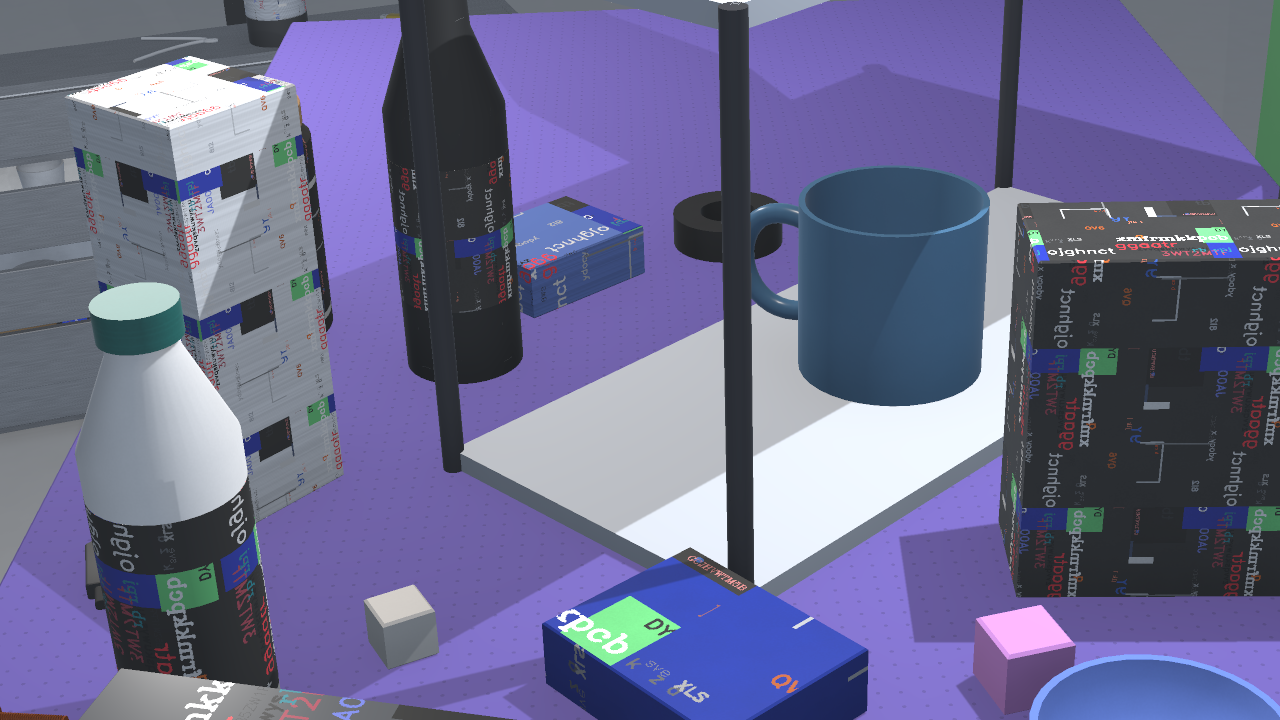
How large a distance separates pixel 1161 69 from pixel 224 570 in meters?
0.911

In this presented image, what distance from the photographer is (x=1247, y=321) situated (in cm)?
70.3

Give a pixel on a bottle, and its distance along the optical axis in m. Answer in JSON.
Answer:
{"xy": [170, 501], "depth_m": 0.634}

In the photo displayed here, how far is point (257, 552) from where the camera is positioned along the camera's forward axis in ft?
2.218

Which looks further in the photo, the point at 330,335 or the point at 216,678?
the point at 330,335

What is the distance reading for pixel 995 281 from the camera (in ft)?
3.325

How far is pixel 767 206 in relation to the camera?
92.1 cm

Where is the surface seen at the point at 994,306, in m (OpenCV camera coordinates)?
(0.186, -0.028, 0.986)

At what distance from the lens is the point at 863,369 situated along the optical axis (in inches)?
34.93

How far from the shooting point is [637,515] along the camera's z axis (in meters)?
0.813

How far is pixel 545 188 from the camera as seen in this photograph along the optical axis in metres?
1.184

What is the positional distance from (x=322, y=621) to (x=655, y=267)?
37.0 cm

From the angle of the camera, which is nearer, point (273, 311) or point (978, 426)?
point (273, 311)

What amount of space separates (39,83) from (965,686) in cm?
218.3

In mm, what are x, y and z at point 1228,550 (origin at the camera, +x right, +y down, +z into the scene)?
(235, 76, 748)

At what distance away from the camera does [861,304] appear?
0.872 m

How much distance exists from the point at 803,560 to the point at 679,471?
0.297ft

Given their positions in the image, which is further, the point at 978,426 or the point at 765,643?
the point at 978,426
